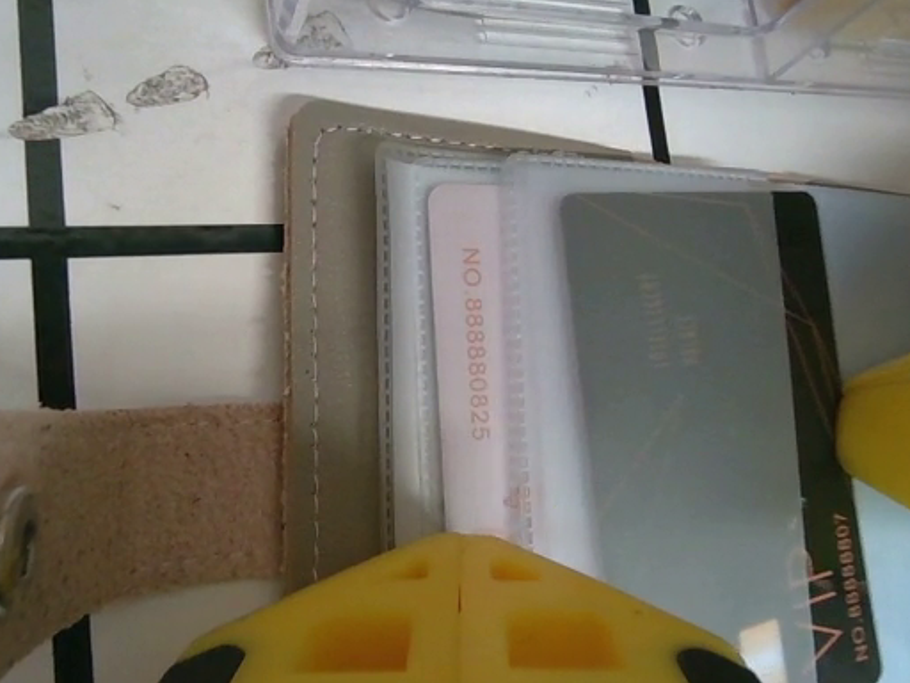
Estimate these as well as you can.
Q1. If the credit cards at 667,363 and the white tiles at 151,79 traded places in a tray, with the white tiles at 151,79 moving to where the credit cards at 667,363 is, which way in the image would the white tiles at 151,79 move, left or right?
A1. Right

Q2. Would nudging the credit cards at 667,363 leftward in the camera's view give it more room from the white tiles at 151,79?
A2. No

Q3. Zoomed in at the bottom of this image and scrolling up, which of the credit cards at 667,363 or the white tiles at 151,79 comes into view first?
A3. The credit cards

